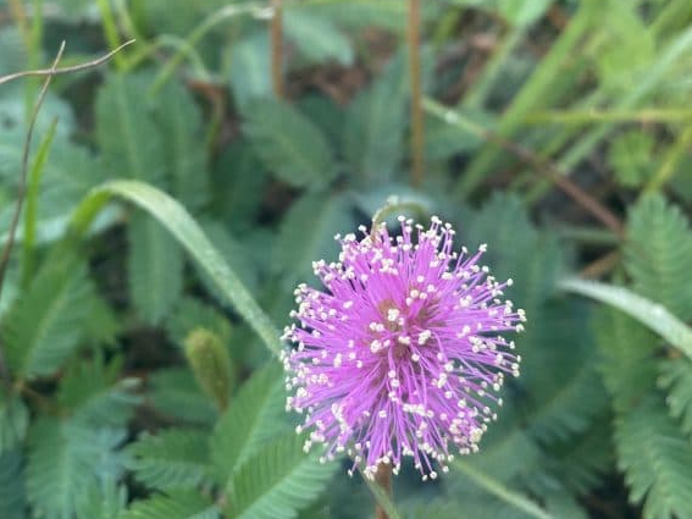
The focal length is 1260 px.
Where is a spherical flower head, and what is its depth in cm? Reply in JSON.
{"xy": [399, 351], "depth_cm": 12.9}
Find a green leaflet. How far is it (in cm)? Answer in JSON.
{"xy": [48, 315], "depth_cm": 16.3}
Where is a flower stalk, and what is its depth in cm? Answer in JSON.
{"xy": [276, 12], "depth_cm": 18.6}
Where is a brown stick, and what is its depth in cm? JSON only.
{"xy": [14, 225], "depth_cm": 15.3}
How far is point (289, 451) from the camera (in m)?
0.141
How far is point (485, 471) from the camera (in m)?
0.157
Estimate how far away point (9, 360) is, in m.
0.162
